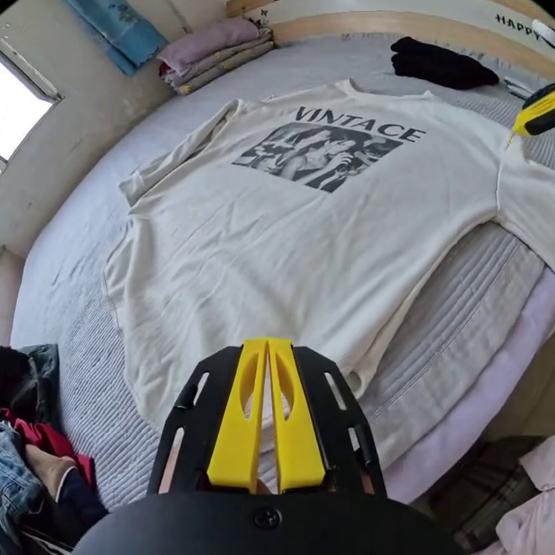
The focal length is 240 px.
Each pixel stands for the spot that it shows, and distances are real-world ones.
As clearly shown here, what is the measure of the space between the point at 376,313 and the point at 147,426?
285 mm

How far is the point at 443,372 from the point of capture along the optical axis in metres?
0.163

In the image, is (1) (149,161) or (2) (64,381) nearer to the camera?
(2) (64,381)

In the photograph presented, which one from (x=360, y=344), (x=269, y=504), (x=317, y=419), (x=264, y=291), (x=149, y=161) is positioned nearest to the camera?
(x=269, y=504)

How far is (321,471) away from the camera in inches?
2.03

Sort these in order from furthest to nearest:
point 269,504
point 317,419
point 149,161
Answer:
point 149,161 > point 317,419 > point 269,504

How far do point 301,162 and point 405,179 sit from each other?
156 mm

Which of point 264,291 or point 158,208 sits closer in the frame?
point 264,291

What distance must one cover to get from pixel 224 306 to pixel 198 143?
482 millimetres

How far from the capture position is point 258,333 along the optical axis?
0.228 meters

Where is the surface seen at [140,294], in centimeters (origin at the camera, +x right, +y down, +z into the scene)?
(-21.9, 1.9, 34.6)

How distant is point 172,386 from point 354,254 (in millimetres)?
246

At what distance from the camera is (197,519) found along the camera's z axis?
33 mm

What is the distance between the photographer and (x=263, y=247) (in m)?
0.281

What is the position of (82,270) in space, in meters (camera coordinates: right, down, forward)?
(-0.510, -0.046, 0.511)

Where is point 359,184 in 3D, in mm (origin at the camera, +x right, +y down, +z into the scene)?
(102, -121, 288)

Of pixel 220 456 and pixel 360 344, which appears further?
pixel 360 344

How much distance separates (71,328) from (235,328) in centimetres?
45.7

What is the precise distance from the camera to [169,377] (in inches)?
9.52

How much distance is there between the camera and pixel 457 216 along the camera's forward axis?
0.226 m

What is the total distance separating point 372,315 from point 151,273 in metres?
0.332

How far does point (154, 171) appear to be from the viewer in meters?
0.540

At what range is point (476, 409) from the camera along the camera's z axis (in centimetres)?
14.1
